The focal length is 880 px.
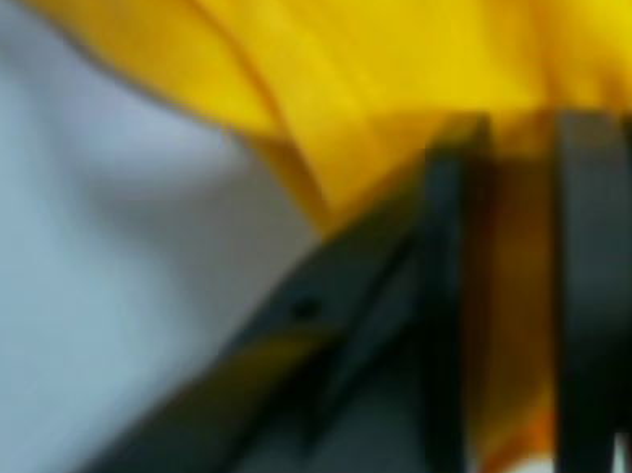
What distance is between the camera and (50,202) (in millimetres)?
167

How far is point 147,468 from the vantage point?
0.071m

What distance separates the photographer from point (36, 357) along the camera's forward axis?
6.56 inches

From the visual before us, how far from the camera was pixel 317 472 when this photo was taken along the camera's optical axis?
0.079 m

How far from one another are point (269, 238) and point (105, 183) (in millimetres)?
29

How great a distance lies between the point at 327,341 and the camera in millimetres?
82

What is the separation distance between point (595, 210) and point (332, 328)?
0.030m

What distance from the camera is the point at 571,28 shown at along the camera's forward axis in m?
0.117

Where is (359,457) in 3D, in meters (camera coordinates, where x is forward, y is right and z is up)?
(0.086, 0.005, -0.021)

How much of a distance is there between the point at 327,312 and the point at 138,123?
0.286ft

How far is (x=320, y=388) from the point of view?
3.10 inches

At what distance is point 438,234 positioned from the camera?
9.1 cm

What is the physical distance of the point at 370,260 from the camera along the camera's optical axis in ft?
0.307

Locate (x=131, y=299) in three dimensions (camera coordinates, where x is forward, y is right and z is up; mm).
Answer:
(164, -30, -11)

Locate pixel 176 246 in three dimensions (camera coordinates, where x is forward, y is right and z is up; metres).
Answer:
(0.162, -0.022, -0.002)
